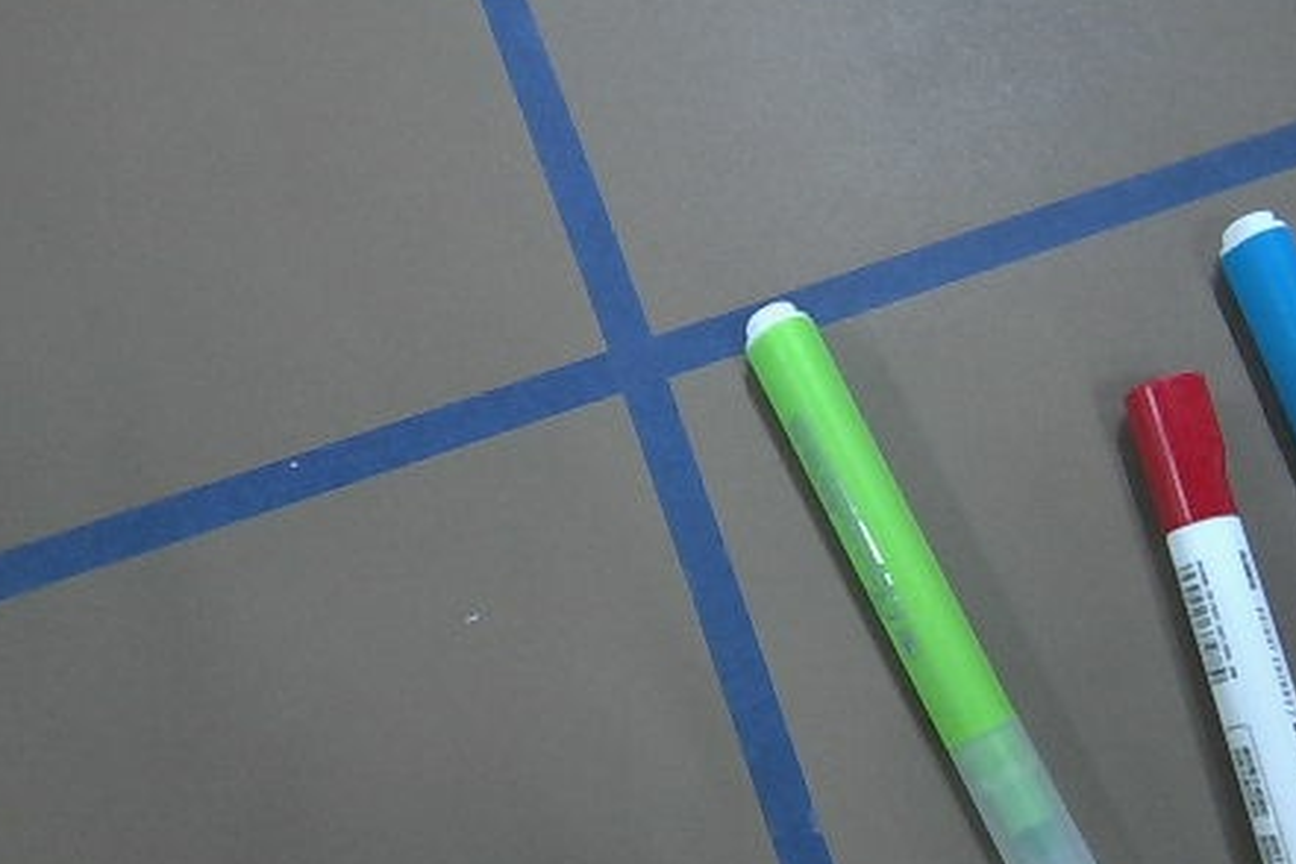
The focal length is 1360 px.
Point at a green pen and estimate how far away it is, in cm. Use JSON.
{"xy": [933, 639], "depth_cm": 26.6}
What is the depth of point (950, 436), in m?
0.290
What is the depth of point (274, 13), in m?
0.318
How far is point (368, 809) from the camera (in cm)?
27.0
